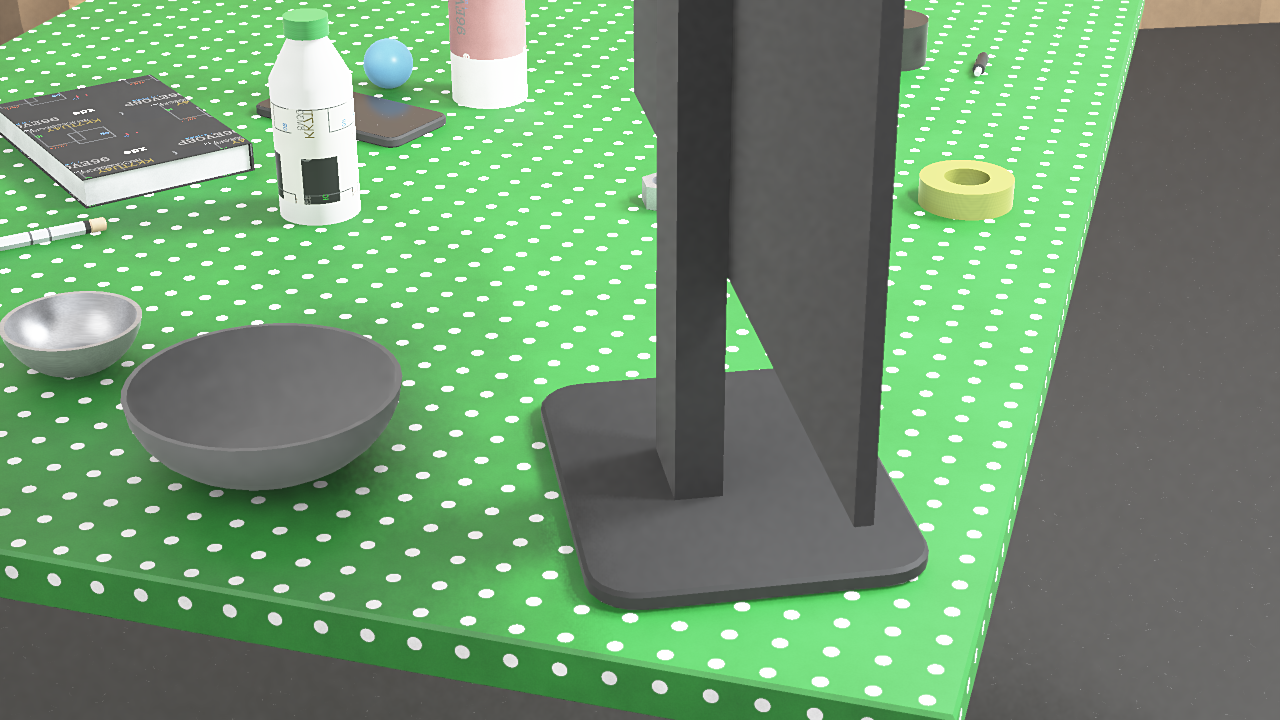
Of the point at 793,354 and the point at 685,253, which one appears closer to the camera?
the point at 793,354

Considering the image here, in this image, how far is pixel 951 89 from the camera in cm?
160.6

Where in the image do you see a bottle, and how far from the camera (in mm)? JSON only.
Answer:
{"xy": [313, 124], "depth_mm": 1324}

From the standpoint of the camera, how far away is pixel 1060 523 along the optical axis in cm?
280.1

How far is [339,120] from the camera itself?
1332 mm

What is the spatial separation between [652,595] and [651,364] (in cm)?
25.7

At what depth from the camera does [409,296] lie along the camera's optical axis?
1254 mm

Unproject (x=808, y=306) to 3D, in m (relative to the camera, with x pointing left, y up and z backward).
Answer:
(-0.068, 0.022, -0.806)

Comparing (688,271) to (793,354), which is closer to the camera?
(793,354)

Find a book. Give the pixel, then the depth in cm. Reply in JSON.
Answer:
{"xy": [123, 140], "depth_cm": 144.2}

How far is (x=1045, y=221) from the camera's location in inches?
53.57

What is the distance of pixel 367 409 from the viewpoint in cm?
108.5

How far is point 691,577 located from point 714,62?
243 millimetres

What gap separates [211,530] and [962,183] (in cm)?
63.2

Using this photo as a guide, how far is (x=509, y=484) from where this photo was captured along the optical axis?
1.045m

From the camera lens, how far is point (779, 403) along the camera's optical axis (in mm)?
1104

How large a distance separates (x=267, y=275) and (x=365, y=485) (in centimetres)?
28.4

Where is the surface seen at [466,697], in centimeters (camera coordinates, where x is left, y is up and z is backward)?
(21.3, -41.4, -244.0)

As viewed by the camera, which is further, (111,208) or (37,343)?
(111,208)
